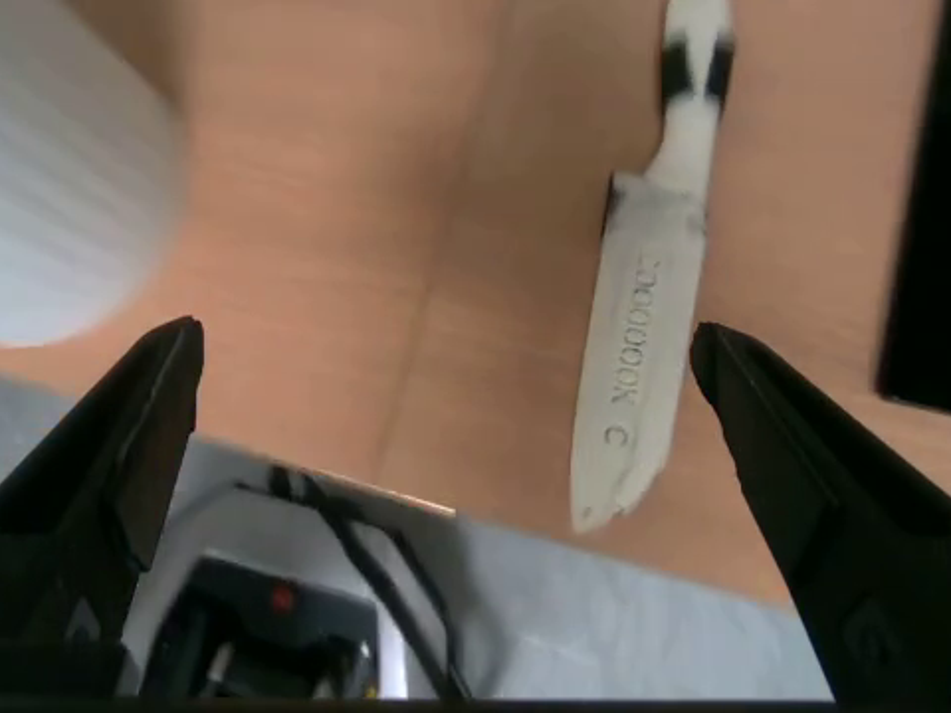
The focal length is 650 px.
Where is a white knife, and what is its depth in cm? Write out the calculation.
Pixel: (656, 220)
Opposite edges: (602, 257), (699, 272)
Size in the image = √((699 - 602)² + (272 - 257)²) = 98 px
Physical size ≈ 4.6 cm
Depth = focal length × physical size / size in the image = 650 × 4.6 / 98 = 30.5 cm
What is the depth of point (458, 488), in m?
0.303
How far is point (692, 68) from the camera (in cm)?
31.1
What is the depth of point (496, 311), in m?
0.318
